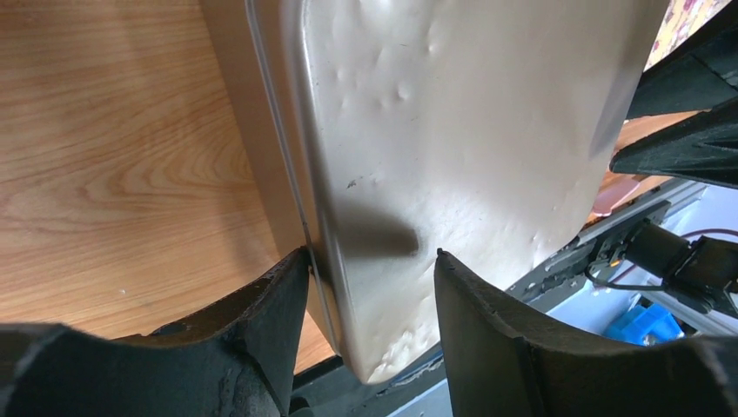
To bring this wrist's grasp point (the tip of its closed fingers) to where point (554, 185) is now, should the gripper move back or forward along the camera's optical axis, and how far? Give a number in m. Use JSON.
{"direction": "forward", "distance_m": 0.044}

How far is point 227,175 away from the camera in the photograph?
16.2 centimetres

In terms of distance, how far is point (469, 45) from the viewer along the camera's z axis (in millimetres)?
117

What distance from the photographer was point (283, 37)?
88 mm

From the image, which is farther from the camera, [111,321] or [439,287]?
[111,321]

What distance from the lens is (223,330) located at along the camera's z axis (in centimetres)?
7.1

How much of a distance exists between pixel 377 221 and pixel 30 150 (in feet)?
0.377

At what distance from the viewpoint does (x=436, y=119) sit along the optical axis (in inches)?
4.91

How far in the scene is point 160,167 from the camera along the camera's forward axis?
14.5 centimetres

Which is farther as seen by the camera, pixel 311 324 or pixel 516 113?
pixel 311 324

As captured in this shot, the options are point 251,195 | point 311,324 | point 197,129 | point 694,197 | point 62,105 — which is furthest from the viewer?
point 694,197

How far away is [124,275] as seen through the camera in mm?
158

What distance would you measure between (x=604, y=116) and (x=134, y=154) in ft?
0.699

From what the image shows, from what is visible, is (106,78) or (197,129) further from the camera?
(197,129)

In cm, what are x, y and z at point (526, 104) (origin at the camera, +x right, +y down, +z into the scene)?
(6.0, -4.3, 14.9)

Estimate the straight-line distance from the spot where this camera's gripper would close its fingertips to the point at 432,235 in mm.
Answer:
26

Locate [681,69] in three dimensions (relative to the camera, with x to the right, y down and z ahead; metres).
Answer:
(0.152, -0.071, 0.185)

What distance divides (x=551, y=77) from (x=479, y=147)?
0.042 metres

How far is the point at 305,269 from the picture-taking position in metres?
0.131

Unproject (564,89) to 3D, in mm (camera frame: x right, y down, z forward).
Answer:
(80, -52, 159)

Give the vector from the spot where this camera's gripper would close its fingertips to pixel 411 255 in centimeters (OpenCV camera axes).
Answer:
(1.6, 0.0, 0.2)

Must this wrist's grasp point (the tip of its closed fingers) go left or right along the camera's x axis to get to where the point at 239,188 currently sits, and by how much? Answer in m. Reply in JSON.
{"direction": "left", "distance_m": 0.059}

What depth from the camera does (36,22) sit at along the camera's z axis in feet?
0.350

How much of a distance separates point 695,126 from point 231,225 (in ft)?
0.708

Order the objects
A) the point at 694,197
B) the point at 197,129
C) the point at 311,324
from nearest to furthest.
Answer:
the point at 197,129 < the point at 311,324 < the point at 694,197

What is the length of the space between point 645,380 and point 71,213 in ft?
0.557

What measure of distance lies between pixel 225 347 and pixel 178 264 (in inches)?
4.95
